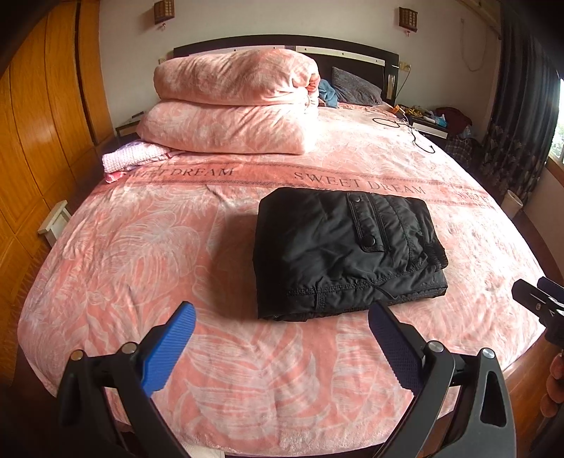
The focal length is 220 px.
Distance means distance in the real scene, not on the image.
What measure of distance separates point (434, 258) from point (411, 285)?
80 millimetres

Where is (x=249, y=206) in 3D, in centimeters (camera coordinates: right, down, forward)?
(-7.2, -7.4, 47.6)

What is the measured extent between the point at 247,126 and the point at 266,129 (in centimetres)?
5.8

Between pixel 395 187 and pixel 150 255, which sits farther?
pixel 395 187

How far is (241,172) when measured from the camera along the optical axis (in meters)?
0.578

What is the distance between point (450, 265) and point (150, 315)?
23.39 inches

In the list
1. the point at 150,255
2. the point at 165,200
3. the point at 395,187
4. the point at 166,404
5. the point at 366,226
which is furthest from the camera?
the point at 395,187

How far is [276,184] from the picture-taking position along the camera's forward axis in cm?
53.6

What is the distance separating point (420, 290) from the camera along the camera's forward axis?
280 mm

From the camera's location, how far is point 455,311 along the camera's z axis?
29.3 centimetres

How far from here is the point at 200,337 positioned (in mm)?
278

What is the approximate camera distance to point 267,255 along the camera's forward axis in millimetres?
301

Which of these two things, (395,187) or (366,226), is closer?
(366,226)

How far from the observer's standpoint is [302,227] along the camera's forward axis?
32.0 centimetres

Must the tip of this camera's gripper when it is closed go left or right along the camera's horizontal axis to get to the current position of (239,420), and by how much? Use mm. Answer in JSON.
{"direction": "left", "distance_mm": 53}

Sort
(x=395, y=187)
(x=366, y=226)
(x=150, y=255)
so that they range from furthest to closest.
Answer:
(x=395, y=187), (x=150, y=255), (x=366, y=226)

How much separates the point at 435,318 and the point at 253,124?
68.5cm

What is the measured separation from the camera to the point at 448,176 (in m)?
0.660

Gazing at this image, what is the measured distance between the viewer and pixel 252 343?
279 millimetres

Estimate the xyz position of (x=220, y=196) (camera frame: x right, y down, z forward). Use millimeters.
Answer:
(-150, -106, 505)

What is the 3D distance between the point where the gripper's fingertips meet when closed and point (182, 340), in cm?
6.5

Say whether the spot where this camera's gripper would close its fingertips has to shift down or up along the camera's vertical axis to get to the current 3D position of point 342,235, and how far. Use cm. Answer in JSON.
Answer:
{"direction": "up", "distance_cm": 4.1}

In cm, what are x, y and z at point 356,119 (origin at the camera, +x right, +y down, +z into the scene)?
(42.9, -68.8, 104.9)

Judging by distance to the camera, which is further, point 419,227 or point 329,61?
point 329,61

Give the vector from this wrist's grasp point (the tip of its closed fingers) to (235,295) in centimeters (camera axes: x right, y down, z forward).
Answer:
(-7.2, 5.3, 19.9)

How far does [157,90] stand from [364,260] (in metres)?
0.929

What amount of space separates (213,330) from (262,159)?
521 mm
